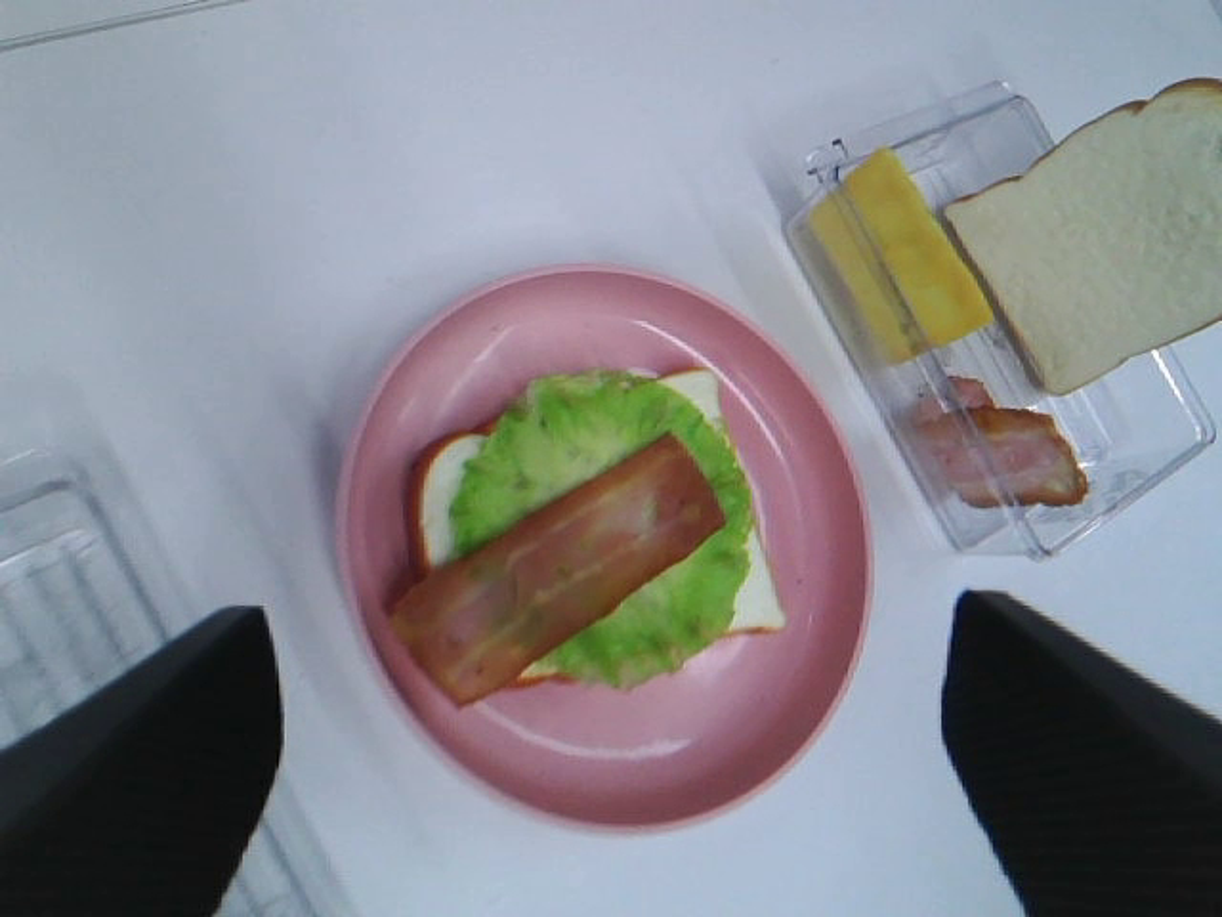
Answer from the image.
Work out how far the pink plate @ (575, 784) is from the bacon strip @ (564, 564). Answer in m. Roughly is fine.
0.08 m

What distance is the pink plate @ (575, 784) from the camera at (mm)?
336 mm

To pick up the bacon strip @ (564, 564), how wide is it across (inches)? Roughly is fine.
2 in

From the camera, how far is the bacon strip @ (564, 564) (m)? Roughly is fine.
0.33 m

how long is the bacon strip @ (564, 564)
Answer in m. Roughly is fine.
0.12 m

